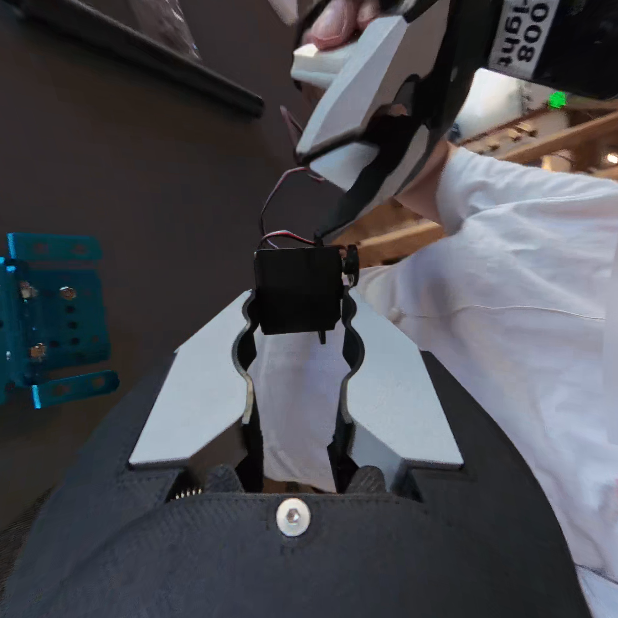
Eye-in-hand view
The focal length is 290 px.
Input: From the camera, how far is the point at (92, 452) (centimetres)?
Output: Somewhere near 6.3 centimetres.
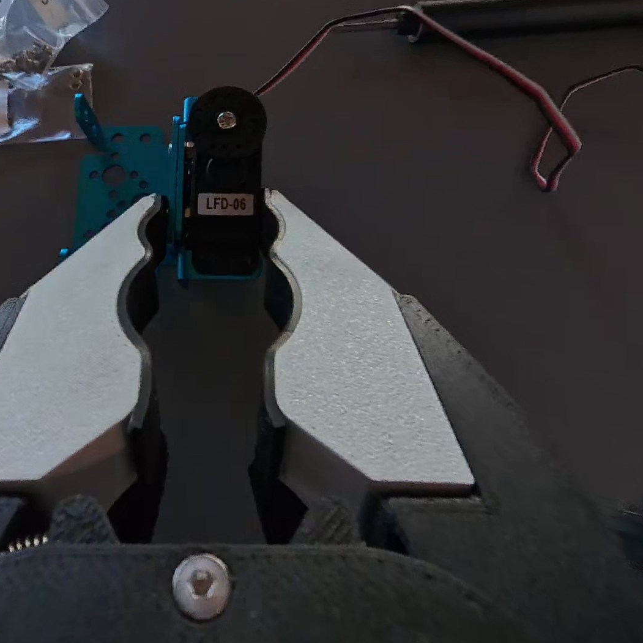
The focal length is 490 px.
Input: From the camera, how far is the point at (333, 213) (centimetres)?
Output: Somewhere near 18.5 centimetres.
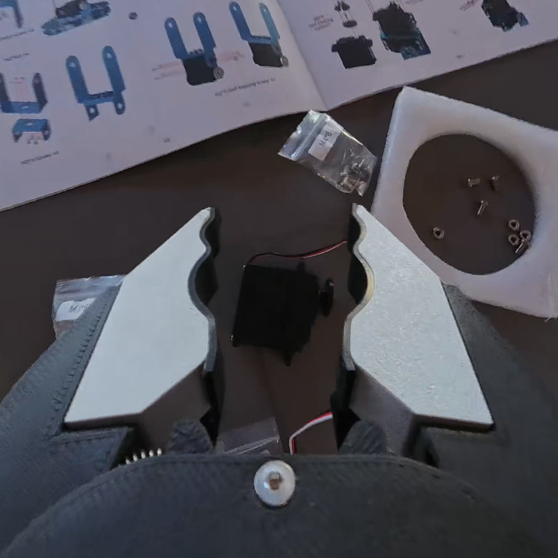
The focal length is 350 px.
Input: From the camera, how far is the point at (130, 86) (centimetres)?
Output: Somewhere near 20.1 centimetres.
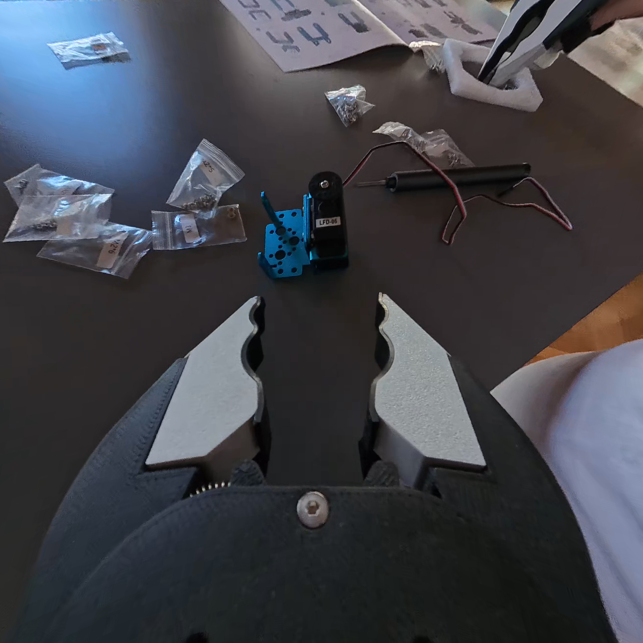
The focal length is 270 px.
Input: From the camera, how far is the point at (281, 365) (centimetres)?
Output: Somewhere near 17.2 centimetres.
